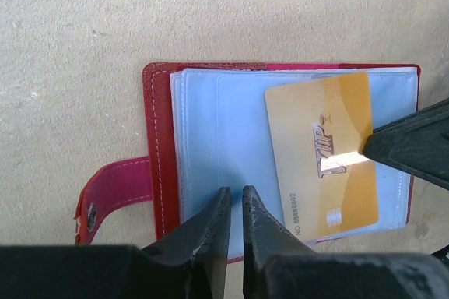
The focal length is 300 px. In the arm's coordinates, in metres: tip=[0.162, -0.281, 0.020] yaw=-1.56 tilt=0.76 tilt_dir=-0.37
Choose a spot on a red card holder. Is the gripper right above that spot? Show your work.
Red card holder: at (125, 182)
Spot straight below the gripper: (230, 187)
Error right in the image: about -0.050 m
Error up in the image: about 0.008 m
Image right, in the arm's axes = (cos(yaw), sin(yaw)) = (cos(-1.56), sin(-1.56)) = (0.011, -1.000)
Image up, in the arm's axes = (-sin(yaw), cos(yaw)) = (1.000, 0.011)
Move = error right * image right + error up * image up = -0.050 * (0.011, -1.000) + 0.008 * (1.000, 0.011) = (0.007, 0.050) m
Target = tip + move = (0.162, -0.281) + (0.007, 0.050) = (0.169, -0.231) m
Distance to move = sqrt(0.007^2 + 0.050^2) = 0.050 m
Lined up (within 0.02 m)? 0.050 >= 0.02, so no
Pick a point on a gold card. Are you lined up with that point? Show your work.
Gold card: at (320, 116)
Spot straight below the gripper: (230, 187)
Error right in the image: about 0.043 m
Error up in the image: about 0.037 m
Image right, in the arm's axes = (cos(yaw), sin(yaw)) = (cos(-1.56), sin(-1.56)) = (0.011, -1.000)
Image up, in the arm's axes = (-sin(yaw), cos(yaw)) = (1.000, 0.011)
Move = error right * image right + error up * image up = 0.043 * (0.011, -1.000) + 0.037 * (1.000, 0.011) = (0.037, -0.043) m
Target = tip + move = (0.162, -0.281) + (0.037, -0.043) = (0.199, -0.324) m
Distance to move = sqrt(0.037^2 + (-0.043)^2) = 0.057 m
Lined up (within 0.02 m)? 0.057 >= 0.02, so no
